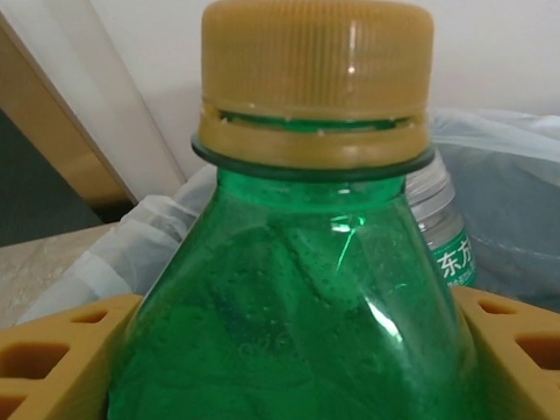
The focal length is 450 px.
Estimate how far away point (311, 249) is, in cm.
6.4
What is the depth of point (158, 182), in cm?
49.7
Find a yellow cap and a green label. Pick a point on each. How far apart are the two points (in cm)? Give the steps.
Yellow cap: pixel (282, 57), depth ≈ 6.4 cm
Green label: pixel (456, 261), depth ≈ 15.1 cm
Difference in the image plane ≈ 7.7 cm
Depth difference = 15.1 − 6.4 = 8.7 cm
Total distance = √(difference in the image plane² + depth difference²) = √(7.7² + 8.7²) = 11.6 cm
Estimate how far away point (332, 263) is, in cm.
6.4
